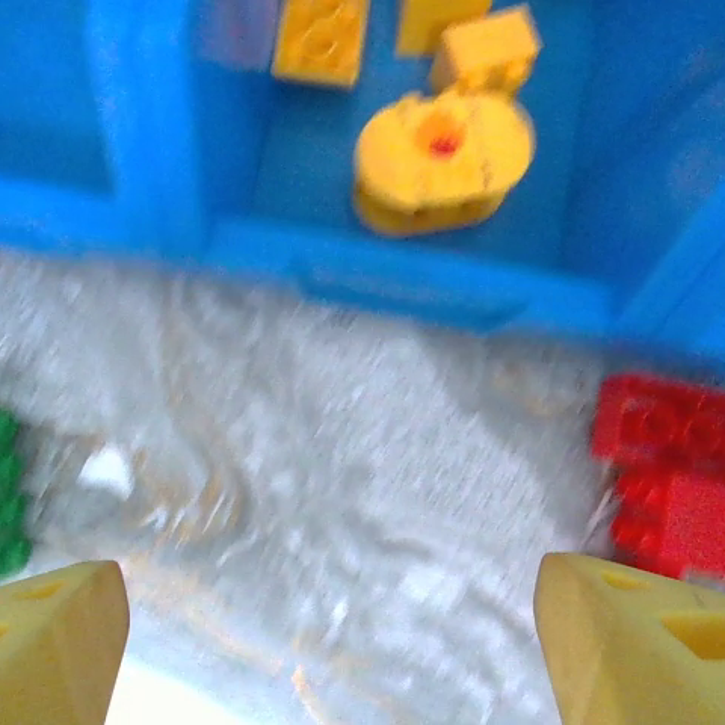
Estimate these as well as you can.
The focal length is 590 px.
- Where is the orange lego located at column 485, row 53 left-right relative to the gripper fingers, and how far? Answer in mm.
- Right: 58 mm.
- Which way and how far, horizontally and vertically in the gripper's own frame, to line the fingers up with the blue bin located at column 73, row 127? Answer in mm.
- Left: 106 mm; up: 57 mm.
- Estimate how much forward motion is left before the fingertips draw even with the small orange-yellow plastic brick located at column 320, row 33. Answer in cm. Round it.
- 19 cm.
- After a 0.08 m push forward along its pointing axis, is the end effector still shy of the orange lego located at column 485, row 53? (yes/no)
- Yes.
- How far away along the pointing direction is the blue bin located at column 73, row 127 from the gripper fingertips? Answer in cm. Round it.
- 19 cm.
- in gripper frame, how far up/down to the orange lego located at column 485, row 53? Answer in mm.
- Up: 83 mm.
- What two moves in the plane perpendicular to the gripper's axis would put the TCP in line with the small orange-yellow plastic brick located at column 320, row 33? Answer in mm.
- Left: 2 mm; up: 90 mm.
